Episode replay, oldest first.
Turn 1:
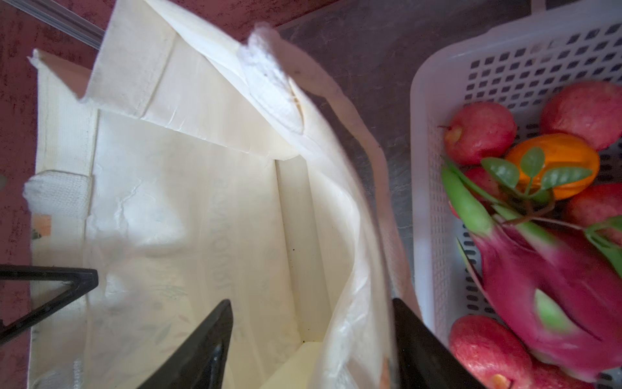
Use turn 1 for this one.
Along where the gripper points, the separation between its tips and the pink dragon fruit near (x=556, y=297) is 4 cm.
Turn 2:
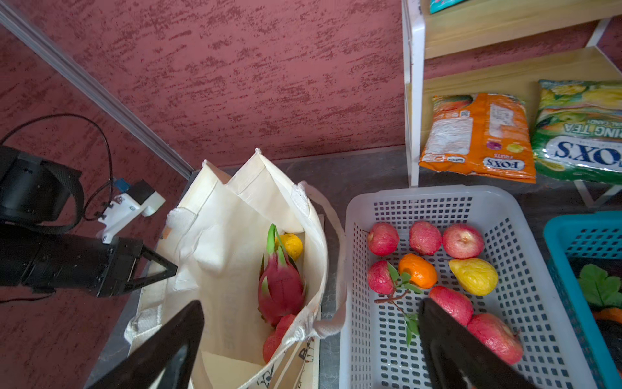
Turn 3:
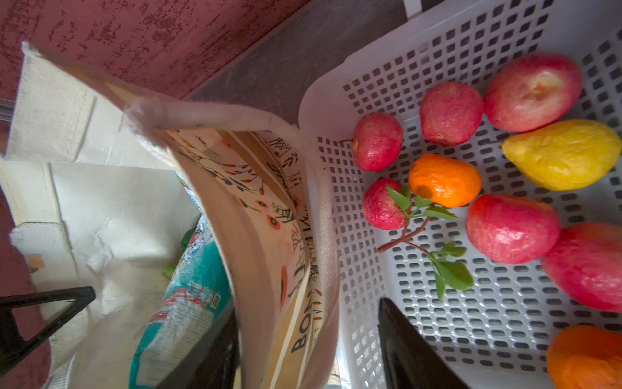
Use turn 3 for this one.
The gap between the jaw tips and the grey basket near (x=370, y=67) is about 20 cm.
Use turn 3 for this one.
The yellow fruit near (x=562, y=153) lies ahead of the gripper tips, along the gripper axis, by 10 cm.
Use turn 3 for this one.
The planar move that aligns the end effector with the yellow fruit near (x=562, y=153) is 20 cm to the right and 3 cm up.
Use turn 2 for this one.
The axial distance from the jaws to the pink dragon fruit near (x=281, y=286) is 22 cm.
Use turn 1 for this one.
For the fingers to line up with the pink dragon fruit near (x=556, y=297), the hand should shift 18 cm to the right.
